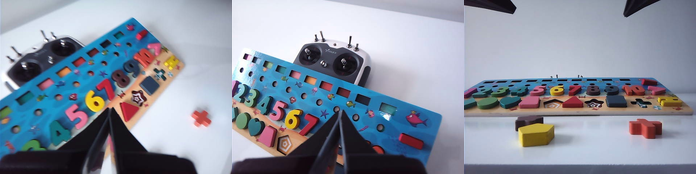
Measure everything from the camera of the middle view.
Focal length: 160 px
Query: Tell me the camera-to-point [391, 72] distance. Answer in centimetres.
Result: 37.4
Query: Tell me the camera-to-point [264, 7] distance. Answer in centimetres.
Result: 54.5
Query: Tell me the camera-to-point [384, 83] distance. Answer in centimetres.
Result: 36.3
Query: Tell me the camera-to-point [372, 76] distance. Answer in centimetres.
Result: 37.6
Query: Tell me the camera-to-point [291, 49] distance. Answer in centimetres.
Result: 44.5
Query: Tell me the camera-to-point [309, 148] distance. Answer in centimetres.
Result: 7.0
